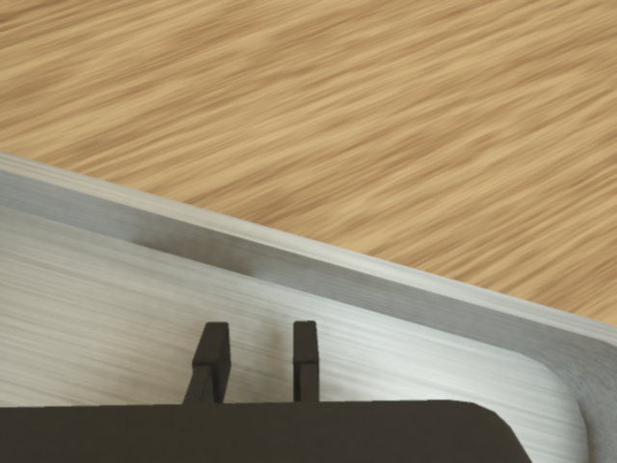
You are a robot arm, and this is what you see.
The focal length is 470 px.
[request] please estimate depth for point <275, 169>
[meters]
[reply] Roughly 0.187 meters from the viewpoint.
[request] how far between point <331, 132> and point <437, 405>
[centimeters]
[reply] That's roughly 14.7 centimeters.
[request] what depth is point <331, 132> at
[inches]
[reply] It's roughly 7.7 inches from the lens.
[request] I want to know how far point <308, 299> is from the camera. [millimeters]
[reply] 168 millimeters or so.
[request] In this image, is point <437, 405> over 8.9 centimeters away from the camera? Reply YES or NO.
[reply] NO
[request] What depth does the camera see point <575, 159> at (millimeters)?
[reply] The depth is 201 millimeters.
